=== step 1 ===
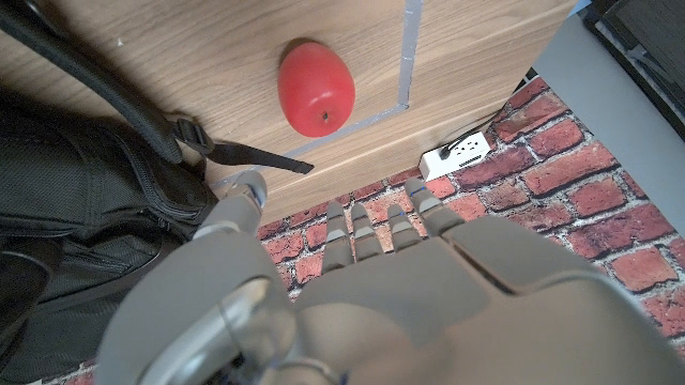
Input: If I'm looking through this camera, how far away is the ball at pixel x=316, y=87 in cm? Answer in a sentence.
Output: From the viewpoint of this photo, the ball at pixel x=316, y=87 is 21 cm away.
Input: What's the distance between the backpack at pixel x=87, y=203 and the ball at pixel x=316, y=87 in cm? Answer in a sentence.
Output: The straight-line distance between the backpack at pixel x=87, y=203 and the ball at pixel x=316, y=87 is 21 cm.
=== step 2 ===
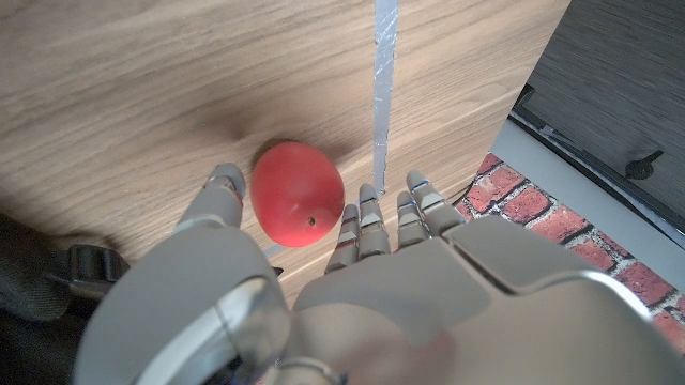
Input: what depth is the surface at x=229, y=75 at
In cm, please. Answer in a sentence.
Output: Looking through the camera, the surface at x=229, y=75 is about 15 cm away.
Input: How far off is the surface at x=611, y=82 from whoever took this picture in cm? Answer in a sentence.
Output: The distance from the camera to the surface at x=611, y=82 comes out to 104 cm.
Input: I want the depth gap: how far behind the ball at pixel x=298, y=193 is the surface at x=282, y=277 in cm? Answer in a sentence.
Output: The depth gap between the ball at pixel x=298, y=193 and the farther surface at x=282, y=277 is 23 cm.
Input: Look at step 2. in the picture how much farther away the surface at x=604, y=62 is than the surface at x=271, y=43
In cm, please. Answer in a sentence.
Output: The depth gap between the surface at x=271, y=43 and the farther surface at x=604, y=62 is 88 cm.
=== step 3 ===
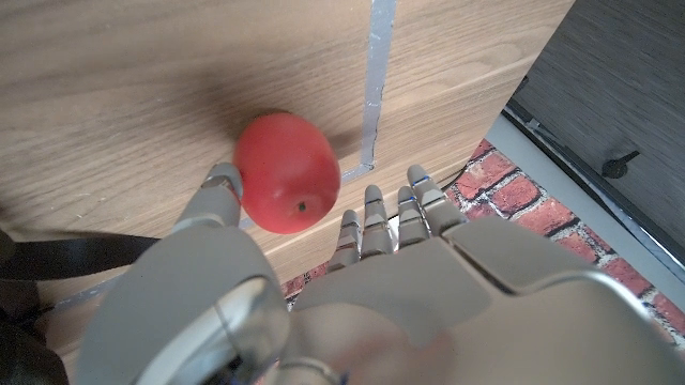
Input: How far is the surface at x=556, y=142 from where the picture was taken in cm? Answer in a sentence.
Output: From the viewpoint of this photo, the surface at x=556, y=142 is 135 cm away.
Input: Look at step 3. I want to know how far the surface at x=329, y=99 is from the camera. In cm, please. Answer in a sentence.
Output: The estimated depth of the surface at x=329, y=99 from the camera is 19 cm.
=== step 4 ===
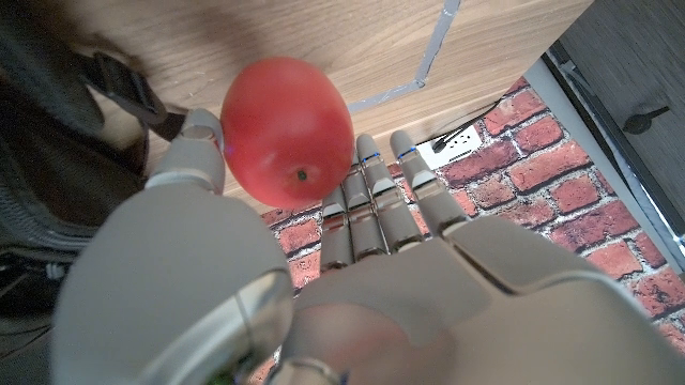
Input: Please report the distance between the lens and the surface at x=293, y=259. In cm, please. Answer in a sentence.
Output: The distance from the camera to the surface at x=293, y=259 is 51 cm.
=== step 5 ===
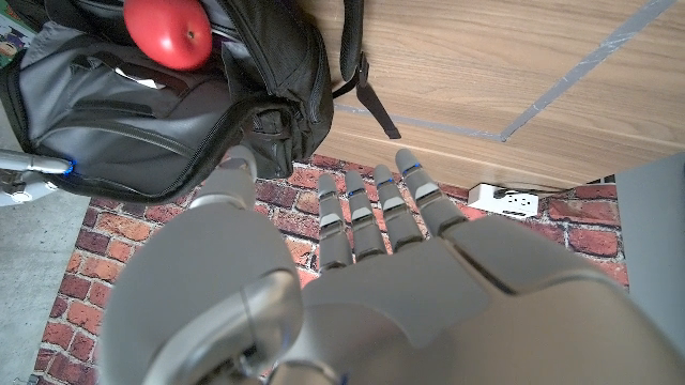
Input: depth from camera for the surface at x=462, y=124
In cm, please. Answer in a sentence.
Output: In this image, the depth of the surface at x=462, y=124 is roughly 42 cm.
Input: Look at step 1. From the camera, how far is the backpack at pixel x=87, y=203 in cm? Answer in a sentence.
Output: Relative to the camera, the backpack at pixel x=87, y=203 sits at a depth of 20 cm.
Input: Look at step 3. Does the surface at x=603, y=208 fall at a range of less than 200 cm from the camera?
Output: yes
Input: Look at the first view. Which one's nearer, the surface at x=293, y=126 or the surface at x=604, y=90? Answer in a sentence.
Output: Looking at the surface at x=293, y=126 and the surface at x=604, y=90, what sits nearer the lens is the surface at x=293, y=126.
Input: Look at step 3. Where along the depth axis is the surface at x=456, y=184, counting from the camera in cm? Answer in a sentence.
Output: Judging by eye, the surface at x=456, y=184 is 55 cm from the camera.
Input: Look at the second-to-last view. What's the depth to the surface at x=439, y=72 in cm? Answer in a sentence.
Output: The surface at x=439, y=72 is at a depth of 30 cm.
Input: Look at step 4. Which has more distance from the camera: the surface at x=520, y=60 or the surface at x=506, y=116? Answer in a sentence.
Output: Comparing the surface at x=520, y=60 and the surface at x=506, y=116, the more distant object is the surface at x=506, y=116.
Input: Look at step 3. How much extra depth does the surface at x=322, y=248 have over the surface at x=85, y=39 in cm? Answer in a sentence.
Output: Seen from the camera, the surface at x=322, y=248 lies further off than the surface at x=85, y=39 by about 33 cm.
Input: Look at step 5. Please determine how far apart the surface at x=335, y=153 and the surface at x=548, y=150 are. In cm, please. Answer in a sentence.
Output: The segment joining the surface at x=335, y=153 and the surface at x=548, y=150 has a length of 47 cm.
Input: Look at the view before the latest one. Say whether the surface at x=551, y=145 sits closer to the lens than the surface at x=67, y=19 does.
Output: no
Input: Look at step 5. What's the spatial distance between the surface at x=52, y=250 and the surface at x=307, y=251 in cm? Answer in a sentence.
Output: The vector from the surface at x=52, y=250 to the surface at x=307, y=251 has a length of 91 cm.
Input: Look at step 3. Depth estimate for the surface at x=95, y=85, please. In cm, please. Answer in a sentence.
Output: The depth at the surface at x=95, y=85 is 12 cm.
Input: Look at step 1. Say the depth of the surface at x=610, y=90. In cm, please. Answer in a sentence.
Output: The camera sees the surface at x=610, y=90 at a depth of 124 cm.
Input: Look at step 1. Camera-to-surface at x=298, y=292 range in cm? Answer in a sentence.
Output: The distance from the camera to the surface at x=298, y=292 is 58 cm.
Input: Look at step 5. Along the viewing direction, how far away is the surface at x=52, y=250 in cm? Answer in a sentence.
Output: The camera is separated from the surface at x=52, y=250 by 82 cm.
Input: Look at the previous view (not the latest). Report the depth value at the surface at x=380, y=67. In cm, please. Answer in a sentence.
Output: The camera sees the surface at x=380, y=67 at a depth of 25 cm.
